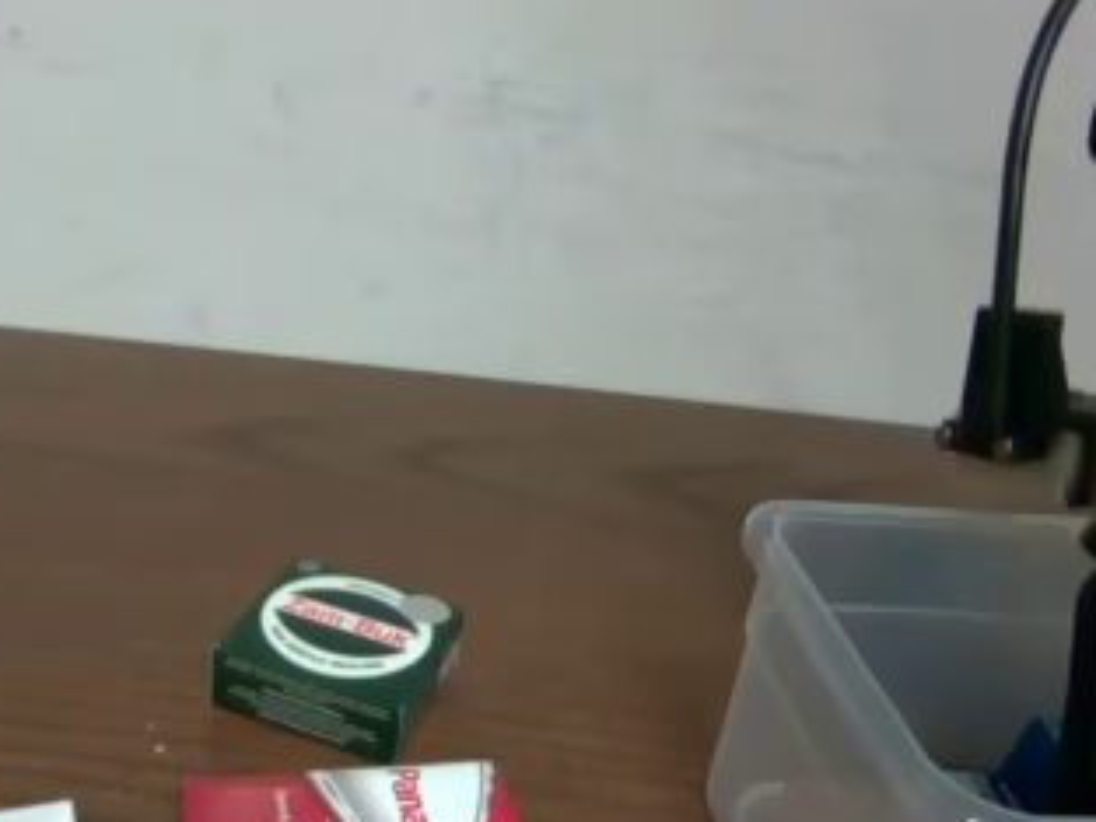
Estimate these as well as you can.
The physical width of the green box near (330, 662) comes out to 68 mm.
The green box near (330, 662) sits 357 mm from the camera.
